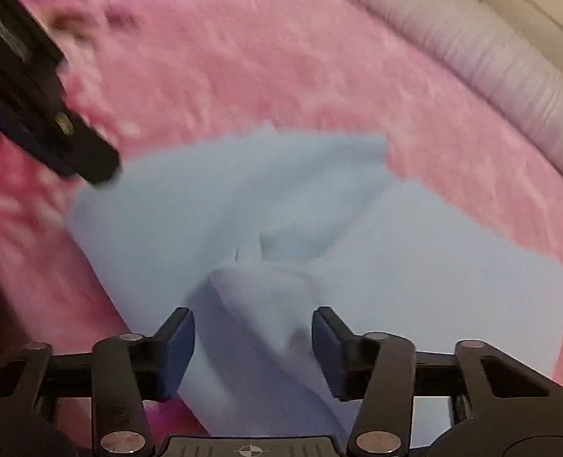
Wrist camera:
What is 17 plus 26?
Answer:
43
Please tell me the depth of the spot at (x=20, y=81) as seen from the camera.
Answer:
0.140 m
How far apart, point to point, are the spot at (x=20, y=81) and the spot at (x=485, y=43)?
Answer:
0.873 m
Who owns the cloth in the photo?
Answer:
The photo can't tell us who owns the cloth.
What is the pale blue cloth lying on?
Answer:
The pale blue cloth is lying on a pink patterned surface.
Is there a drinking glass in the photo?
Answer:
No, there isn't.
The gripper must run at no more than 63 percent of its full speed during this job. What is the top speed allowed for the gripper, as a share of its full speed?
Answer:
63 percent
